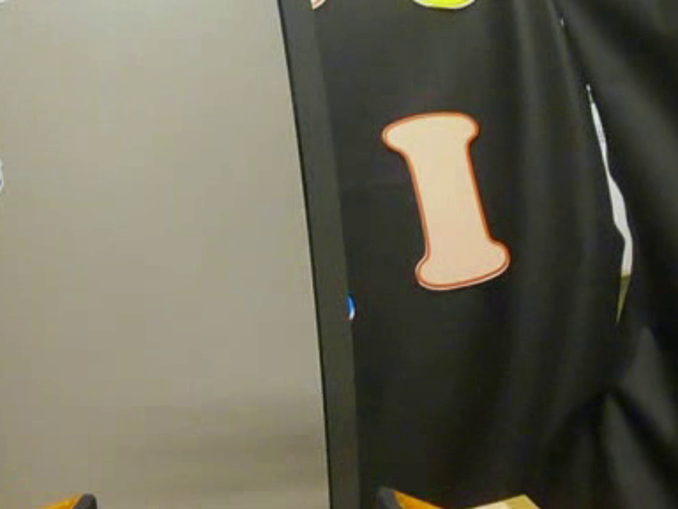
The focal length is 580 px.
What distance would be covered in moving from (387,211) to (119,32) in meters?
0.656

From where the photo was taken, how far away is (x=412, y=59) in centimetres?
90.2

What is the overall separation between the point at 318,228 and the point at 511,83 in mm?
837

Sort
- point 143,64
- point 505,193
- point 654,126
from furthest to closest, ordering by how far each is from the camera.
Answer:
point 505,193
point 654,126
point 143,64

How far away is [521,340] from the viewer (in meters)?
0.927

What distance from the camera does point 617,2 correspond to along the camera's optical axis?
2.570 ft

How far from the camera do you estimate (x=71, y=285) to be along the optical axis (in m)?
0.239

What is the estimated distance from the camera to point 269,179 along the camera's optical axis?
25.8cm

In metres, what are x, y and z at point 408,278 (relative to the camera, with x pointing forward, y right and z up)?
(0.868, 0.109, -0.041)

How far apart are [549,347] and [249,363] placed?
80.5cm

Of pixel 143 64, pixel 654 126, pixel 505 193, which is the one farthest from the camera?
pixel 505 193

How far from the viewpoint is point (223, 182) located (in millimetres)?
253

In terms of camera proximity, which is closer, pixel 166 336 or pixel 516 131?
pixel 166 336

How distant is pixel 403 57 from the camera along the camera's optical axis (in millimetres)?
897

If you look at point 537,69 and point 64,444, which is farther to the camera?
point 537,69

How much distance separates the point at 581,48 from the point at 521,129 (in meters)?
0.222

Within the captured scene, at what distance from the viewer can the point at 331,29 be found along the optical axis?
33.87 inches

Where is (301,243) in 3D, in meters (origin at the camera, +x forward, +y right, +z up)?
(0.265, -0.018, 0.006)

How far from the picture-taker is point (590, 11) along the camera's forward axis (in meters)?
0.858

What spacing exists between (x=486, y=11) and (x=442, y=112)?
11.17 inches

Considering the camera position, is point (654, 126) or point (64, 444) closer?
point (64, 444)

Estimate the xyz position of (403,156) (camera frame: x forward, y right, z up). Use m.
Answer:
(0.878, 0.106, 0.175)

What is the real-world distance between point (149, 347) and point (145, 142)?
0.361ft
